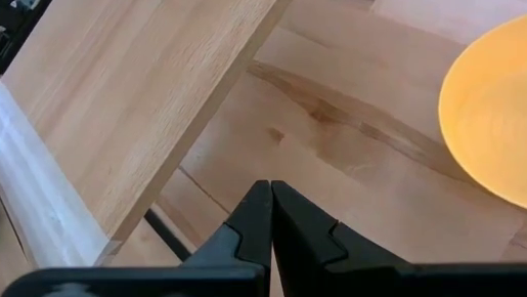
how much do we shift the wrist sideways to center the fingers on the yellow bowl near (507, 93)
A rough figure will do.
Looks like 16 cm right.
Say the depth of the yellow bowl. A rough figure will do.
22 cm from the camera.
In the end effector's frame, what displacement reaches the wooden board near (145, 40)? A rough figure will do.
Head 7 cm left, 4 cm up and 11 cm forward.
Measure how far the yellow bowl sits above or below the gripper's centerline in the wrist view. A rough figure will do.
It's 1 cm up.
